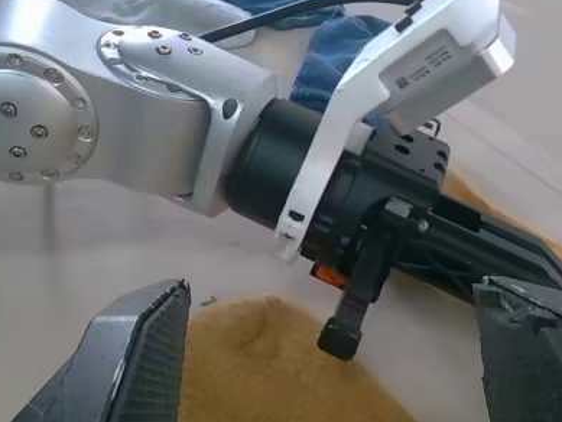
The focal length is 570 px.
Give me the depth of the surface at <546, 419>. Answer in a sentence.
From the lens, the surface at <546, 419> is about 0.071m away.
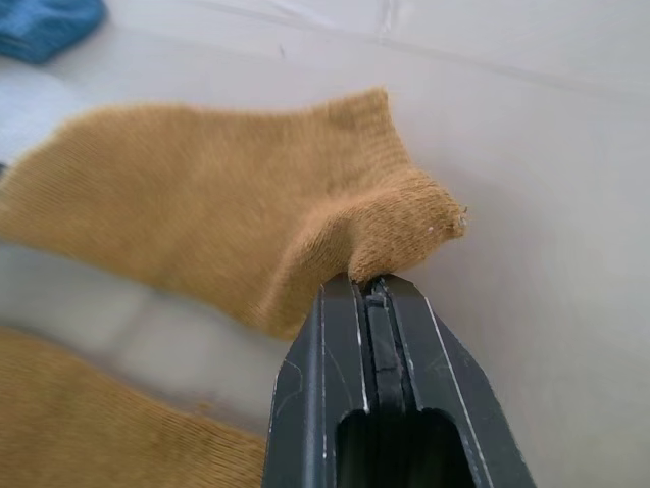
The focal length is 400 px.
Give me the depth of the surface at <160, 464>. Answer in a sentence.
From the lens, the surface at <160, 464> is about 0.094m away.
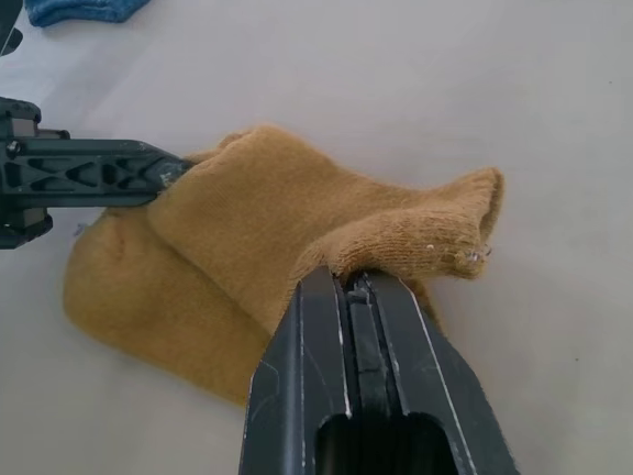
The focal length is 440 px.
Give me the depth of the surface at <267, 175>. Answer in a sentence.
From the lens, the surface at <267, 175> is about 0.155m away.
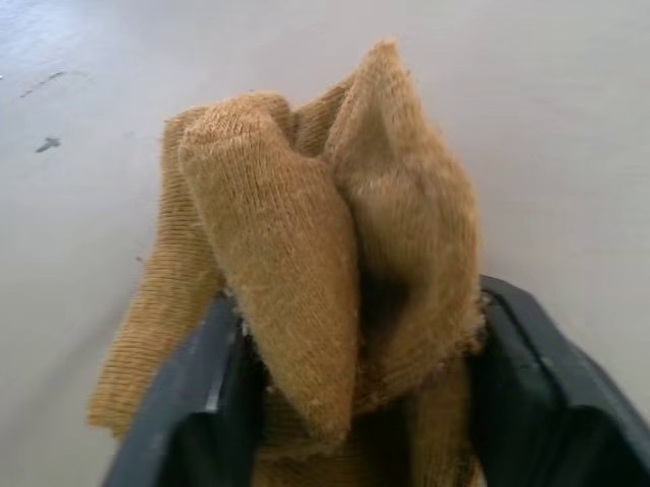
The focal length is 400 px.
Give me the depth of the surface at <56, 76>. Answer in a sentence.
From the lens, the surface at <56, 76> is about 0.152m away.
